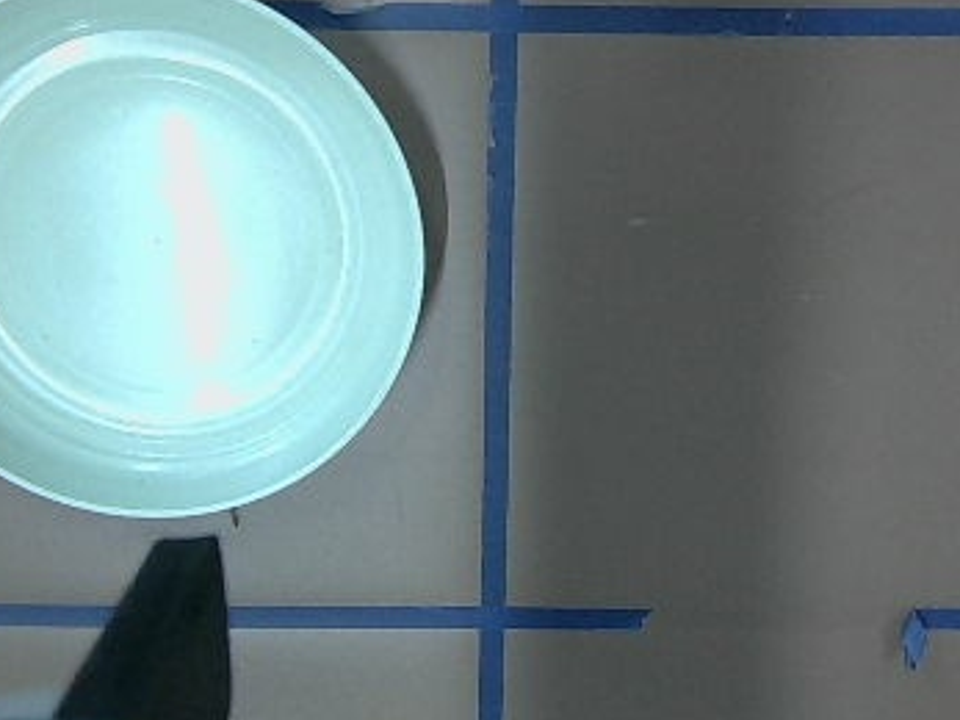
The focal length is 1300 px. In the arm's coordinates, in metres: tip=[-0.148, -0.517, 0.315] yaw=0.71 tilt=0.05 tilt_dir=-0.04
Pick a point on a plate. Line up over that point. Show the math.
Plate: at (136, 222)
Where the gripper would land: (536, 150)
Error right in the image ≈ -0.145 m
Error up in the image ≈ -0.023 m
Image right, in the arm's axes = (cos(yaw), sin(yaw)) = (cos(0.71), sin(0.71)) = (0.758, 0.652)
Image up, in the arm's axes = (-sin(yaw), cos(yaw)) = (-0.652, 0.758)
Move = error right × image right + error up × image up = -0.145 × (0.758, 0.652) + (-0.023) × (-0.652, 0.758) = (-0.095, -0.112) m
New position = tip + move = (-0.148, -0.517) + (-0.095, -0.112) = (-0.243, -0.629) m
Distance to move = √((-0.095)² + (-0.112)²) = 0.147 m
Lined up before moving (within 0.02 m)? 0.147 ≥ 0.02, so no
